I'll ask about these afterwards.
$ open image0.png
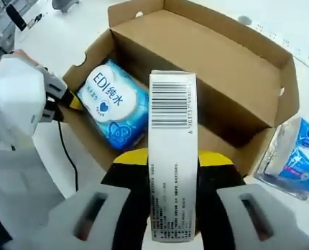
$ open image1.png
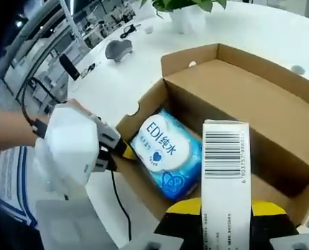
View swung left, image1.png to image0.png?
no
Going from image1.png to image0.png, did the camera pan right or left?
right
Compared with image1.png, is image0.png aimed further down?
yes
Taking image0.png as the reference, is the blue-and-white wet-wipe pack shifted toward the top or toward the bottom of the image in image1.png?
toward the bottom
